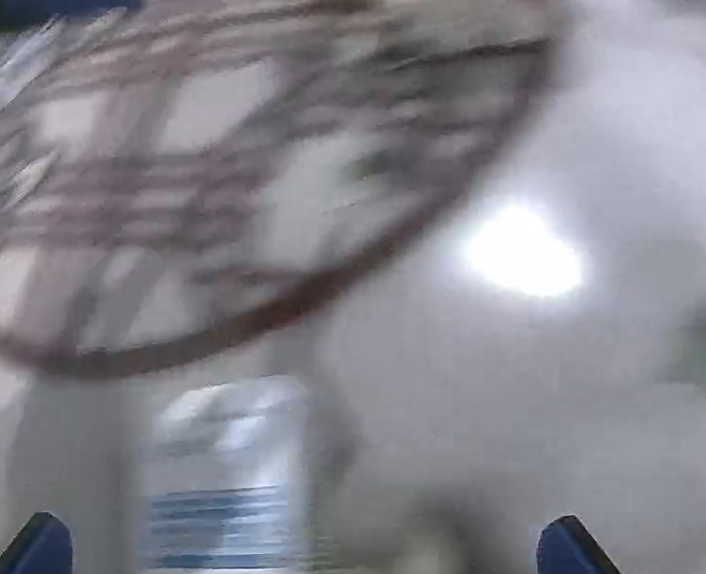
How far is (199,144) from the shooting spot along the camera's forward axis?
0.26 meters

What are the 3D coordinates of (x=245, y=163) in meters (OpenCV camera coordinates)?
(-0.047, -0.055, 0.250)

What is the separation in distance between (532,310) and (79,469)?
0.18 meters

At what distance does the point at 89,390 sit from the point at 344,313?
0.11 metres

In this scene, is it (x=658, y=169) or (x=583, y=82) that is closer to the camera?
(x=658, y=169)

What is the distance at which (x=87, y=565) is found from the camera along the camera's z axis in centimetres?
19.1

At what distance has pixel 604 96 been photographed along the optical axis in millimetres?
217

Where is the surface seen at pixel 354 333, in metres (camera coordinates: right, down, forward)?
(0.001, 0.016, 0.203)

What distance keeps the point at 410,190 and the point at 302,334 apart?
6.9cm

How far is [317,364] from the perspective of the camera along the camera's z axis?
0.20 metres

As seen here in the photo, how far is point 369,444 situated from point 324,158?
11.9 centimetres

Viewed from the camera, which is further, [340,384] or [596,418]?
[340,384]

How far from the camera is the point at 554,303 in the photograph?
0.618ft

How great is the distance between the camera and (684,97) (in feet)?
0.68

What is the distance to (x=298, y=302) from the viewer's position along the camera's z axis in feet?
0.70

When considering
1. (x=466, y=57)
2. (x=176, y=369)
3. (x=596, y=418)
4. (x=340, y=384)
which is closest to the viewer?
(x=596, y=418)

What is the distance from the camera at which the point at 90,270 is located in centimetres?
25.1

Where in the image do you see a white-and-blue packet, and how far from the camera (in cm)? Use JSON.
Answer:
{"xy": [232, 566], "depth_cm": 14.2}
